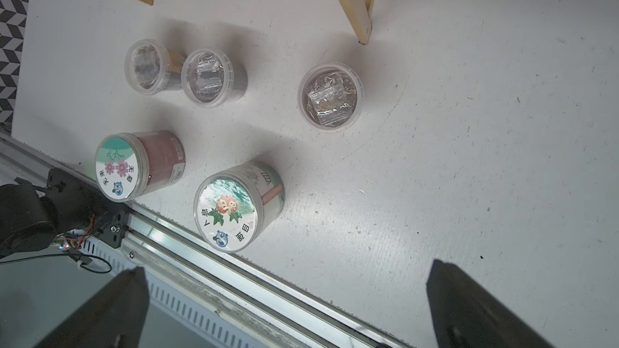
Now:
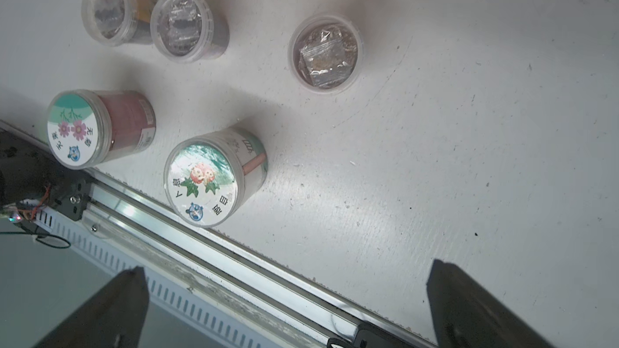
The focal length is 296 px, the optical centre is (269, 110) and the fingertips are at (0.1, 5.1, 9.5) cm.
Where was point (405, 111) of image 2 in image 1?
[406, 143]
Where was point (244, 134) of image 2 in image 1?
[262, 167]
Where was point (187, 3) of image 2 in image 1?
[211, 57]
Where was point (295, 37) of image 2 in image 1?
[303, 83]
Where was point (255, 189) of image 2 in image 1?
[273, 217]
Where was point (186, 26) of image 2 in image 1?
[210, 76]
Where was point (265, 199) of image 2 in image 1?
[283, 226]
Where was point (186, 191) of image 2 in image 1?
[213, 220]
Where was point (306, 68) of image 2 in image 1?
[313, 110]
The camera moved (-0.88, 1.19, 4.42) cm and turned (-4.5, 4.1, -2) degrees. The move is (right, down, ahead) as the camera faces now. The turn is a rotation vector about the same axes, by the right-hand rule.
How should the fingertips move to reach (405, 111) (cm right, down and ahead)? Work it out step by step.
In image 1: (406, 143)
Lens distortion: small
Without the rotation = (406, 143) rotated by (4.5, -4.1, 2) degrees = (380, 123)
Shift in x = 380 - 405 = -25 px
Pixels from centre = 380 - 269 = 111 px
Depth = (focal length * move right - pixels from centre * move ahead) / shift = (296 * (-0.88) - 111 * 4.42) / (-25) = (-260.48 - 490.62) / (-25) = -751.1 / (-25) = 30.0 cm
Right of the camera = (x - centre x) * depth / focal length = (405 - 269) * 30.0 / 296 = 13.8 cm
Down from the camera = (y - centre y) * depth / focal length = (111 - 110) * 30.0 / 296 = 0.1 cm
From the fingertips = (right, down, depth) - fingertips = (13.8, 0.1, 30.0) - (0.1, 5.1, 9.5) = (13.7, -5.0, 20.5) cm
Between the fingers? no
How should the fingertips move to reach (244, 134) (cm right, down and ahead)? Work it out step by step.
In image 1: (262, 167)
Lens distortion: small
Without the rotation = (262, 167) rotated by (4.5, -4.1, 2) degrees = (239, 143)
Shift in y = 143 - 134 = 9 px, too small to triangulate
Depth: about 33.7 cm
Right of the camera = (x - centre x) * depth / focal length = (244 - 269) * 33.7 / 296 = -2.8 cm
Down from the camera = (y - centre y) * depth / focal length = (134 - 110) * 33.7 / 296 = 2.7 cm
From the fingertips = (right, down, depth) - fingertips = (-2.8, 2.7, 33.7) - (0.1, 5.1, 9.5) = (-2.9, -2.4, 24.2) cm
Between the fingers? no
